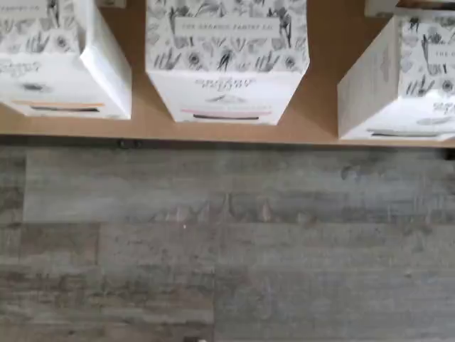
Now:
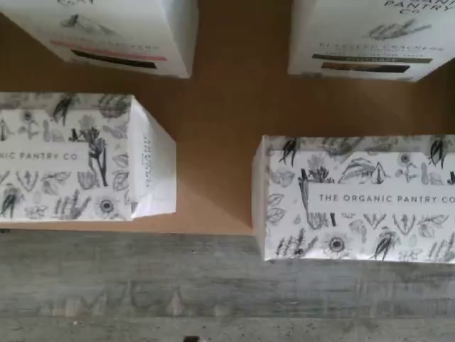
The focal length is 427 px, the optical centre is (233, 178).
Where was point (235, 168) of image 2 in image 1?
[323, 91]
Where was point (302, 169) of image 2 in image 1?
[423, 34]
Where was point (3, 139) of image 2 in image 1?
[222, 16]
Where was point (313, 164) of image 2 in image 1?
[431, 32]
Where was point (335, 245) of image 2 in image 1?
[446, 86]
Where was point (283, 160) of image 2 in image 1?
[410, 29]
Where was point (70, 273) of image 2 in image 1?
[179, 187]
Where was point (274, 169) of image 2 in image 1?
[405, 35]
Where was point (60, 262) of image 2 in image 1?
[171, 178]
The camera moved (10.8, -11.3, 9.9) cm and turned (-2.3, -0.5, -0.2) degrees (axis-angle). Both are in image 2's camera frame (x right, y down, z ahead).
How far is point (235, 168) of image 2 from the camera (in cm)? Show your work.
Match in image 1: (323, 91)
Lens distortion: small
With the camera's turn undone = (323, 91) rotated by (2.3, 0.5, 0.2) degrees = (328, 73)
Disparity in y = 73 - 168 = -95 px
Pixels from centre = 73 - 178 = -105 px
Depth = (focal length × move down - pixels from centre × move ahead) / disparity = (427 × (-11.3) - (-105) × 9.9) / (-95) = (-4825.1 - (-1039.5)) / (-95) = -3785.6 / (-95) = 39.8 cm
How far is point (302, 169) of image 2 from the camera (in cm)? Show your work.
Match in image 1: (423, 34)
Lens distortion: small
With the camera's turn undone = (423, 34) rotated by (2.3, 0.5, 0.2) degrees = (431, 15)
Disparity in y = 15 - 169 = -154 px
Pixels from centre = 15 - 178 = -163 px
Depth = (focal length × move down - pixels from centre × move ahead) / disparity = (427 × (-11.3) - (-163) × 9.9) / (-154) = (-4825.1 - (-1613.7)) / (-154) = -3211.4 / (-154) = 20.9 cm
